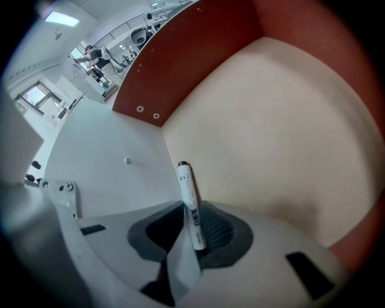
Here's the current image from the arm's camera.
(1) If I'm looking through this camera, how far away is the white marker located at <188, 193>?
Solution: approx. 10.5 cm
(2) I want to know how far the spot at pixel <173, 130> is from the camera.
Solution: approx. 15.7 cm
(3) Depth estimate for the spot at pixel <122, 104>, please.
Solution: approx. 11.2 cm
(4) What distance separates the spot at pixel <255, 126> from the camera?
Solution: approx. 7.8 cm
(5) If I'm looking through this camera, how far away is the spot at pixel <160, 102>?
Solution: approx. 13.8 cm
